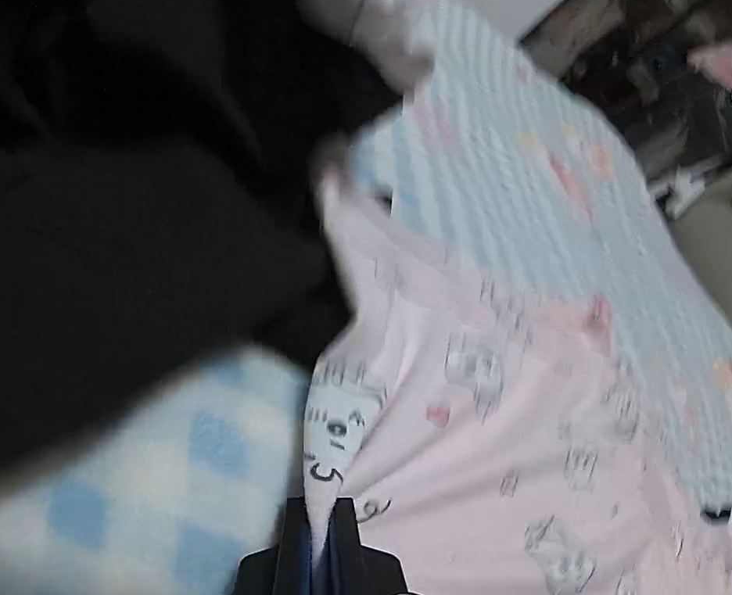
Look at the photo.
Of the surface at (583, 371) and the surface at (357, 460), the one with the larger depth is the surface at (583, 371).
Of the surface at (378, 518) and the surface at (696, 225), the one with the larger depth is the surface at (696, 225).
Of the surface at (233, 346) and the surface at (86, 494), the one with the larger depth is the surface at (233, 346).
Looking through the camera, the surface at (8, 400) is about seven centimetres away.
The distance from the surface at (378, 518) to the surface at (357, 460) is two centimetres.
